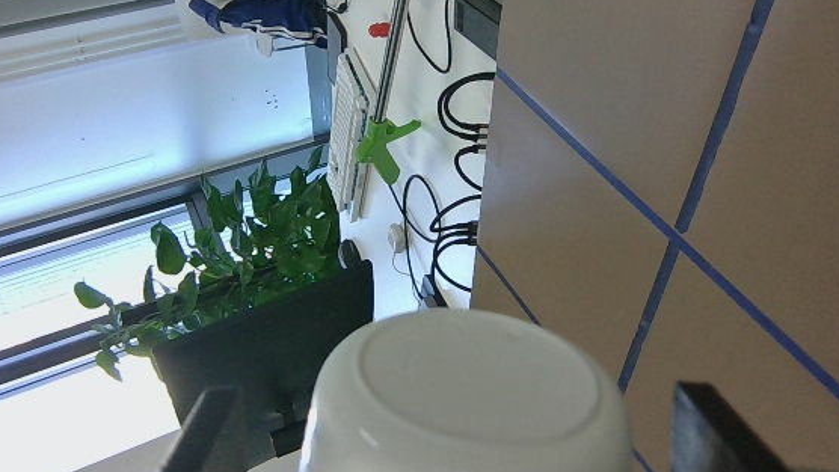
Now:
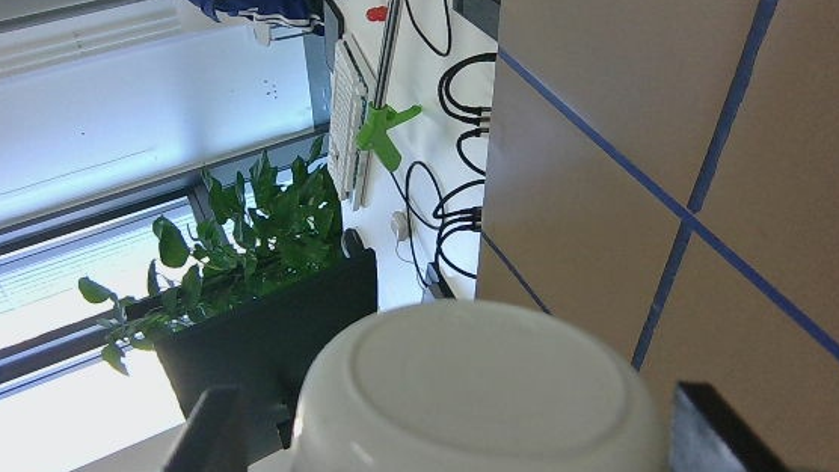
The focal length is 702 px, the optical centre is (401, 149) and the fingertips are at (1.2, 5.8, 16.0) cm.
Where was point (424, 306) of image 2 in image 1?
[421, 314]
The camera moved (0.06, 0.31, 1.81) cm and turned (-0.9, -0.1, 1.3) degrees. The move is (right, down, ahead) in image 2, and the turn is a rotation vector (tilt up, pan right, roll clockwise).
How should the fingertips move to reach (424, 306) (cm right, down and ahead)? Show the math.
In image 1: (421, 314)
Lens distortion: small
Corrected for the turn = (421, 314) rotated by (0.9, 0.1, -1.3) degrees = (426, 302)
Shift in y = 302 - 306 = -4 px, too small to triangulate
Depth by eye ≈ 14.0 cm
Right of the camera = (x - centre x) * depth / focal length = (424 - 401) * 14.0 / 702 = 0.5 cm
Down from the camera = (y - centre y) * depth / focal length = (306 - 149) * 14.0 / 702 = 3.1 cm
Offset = (right, down, depth) - fingertips = (0.5, 3.1, 14.0) - (1.2, 5.8, 16.0) = (-0.7, -2.7, -2.0) cm
Between the fingers? no
